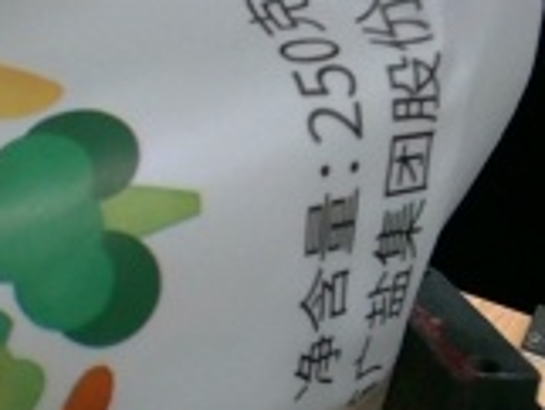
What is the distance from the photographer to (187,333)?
2.35 inches

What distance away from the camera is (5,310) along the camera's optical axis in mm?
53

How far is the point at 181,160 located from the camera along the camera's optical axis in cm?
5.7

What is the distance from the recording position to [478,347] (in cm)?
7.9

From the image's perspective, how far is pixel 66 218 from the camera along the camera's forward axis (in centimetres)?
5.4

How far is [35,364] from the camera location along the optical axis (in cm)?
5.5

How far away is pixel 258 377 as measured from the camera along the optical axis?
6.4cm

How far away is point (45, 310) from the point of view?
5.4 centimetres

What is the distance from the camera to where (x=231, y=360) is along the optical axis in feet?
0.204

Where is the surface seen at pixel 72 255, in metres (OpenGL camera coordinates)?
(-0.015, -0.004, -0.055)
